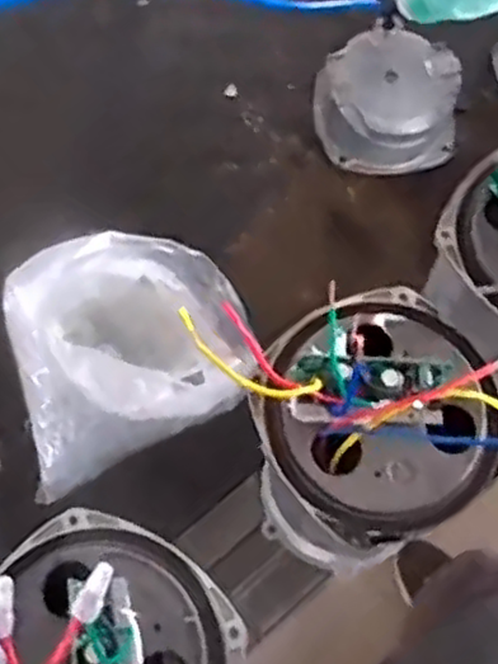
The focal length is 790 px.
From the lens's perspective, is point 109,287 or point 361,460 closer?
point 361,460

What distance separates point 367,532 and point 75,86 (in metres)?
0.619

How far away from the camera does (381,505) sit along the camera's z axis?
0.420m

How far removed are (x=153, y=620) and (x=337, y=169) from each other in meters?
0.493

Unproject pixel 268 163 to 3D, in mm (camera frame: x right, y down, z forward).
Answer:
(19, -164, 758)

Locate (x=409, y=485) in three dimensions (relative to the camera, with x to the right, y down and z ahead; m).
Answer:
(0.086, 0.082, 0.423)

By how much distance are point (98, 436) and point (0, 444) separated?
103 millimetres

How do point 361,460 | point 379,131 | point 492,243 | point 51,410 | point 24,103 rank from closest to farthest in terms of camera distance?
1. point 361,460
2. point 492,243
3. point 51,410
4. point 379,131
5. point 24,103

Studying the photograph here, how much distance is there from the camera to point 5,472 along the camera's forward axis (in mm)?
656

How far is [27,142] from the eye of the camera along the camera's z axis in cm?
83.9

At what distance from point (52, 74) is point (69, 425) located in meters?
0.417

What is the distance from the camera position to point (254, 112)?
31.16 inches

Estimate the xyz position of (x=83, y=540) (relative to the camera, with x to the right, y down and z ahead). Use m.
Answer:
(-0.086, 0.108, 0.417)

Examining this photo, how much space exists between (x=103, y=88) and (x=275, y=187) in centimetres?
24.3

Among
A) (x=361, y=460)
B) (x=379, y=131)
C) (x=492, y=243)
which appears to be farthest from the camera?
(x=379, y=131)

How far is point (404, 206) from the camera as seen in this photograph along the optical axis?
75.9 centimetres

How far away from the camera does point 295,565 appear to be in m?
0.633

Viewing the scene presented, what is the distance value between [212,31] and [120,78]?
0.436 ft

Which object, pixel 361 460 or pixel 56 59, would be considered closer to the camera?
pixel 361 460

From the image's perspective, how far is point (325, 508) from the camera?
0.419 metres

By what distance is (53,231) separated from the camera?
2.812 feet

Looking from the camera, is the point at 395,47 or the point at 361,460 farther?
the point at 395,47

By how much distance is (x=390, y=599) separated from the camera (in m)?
1.355
